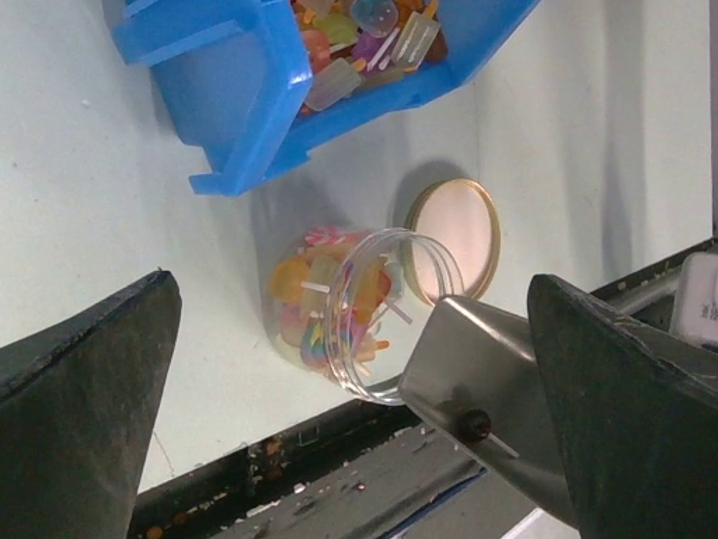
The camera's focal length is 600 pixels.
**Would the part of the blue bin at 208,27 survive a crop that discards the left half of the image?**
no

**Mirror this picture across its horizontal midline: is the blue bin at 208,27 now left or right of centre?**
left

